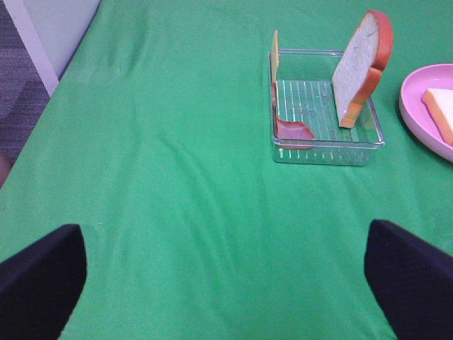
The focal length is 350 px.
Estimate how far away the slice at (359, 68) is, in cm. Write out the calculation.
Real size ~ 13.8 cm
Edge pixels: (337, 114), (386, 16)
Size in pixels = sqrt((386 - 337)**2 + (114 - 16)**2) = 110 px
Distance from the camera = focal length * real size / size in pixels = 350 * 13.8 / 110 = 43.9 cm
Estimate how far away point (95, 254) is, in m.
0.38
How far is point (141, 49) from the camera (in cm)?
61.8
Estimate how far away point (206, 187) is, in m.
0.43
